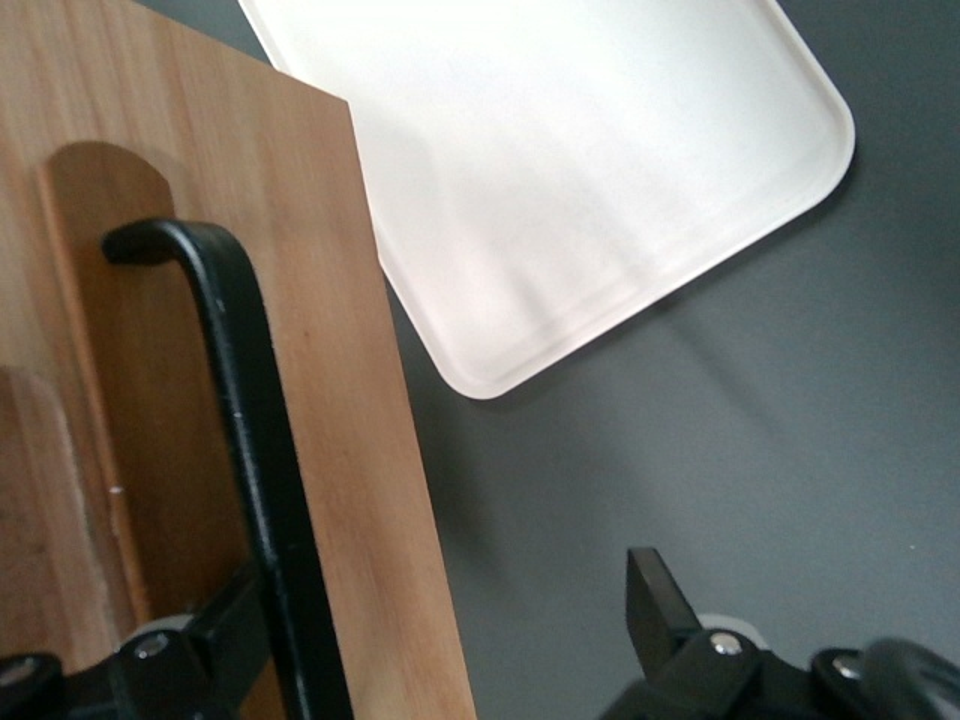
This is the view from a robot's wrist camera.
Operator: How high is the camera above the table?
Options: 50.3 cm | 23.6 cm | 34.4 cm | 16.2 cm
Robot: 34.4 cm
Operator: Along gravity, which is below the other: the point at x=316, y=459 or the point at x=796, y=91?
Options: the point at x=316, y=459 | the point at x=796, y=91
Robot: the point at x=796, y=91
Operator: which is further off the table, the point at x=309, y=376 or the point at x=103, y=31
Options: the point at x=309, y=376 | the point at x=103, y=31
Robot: the point at x=103, y=31
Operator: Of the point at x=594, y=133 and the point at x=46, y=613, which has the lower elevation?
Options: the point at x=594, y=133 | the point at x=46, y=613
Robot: the point at x=594, y=133
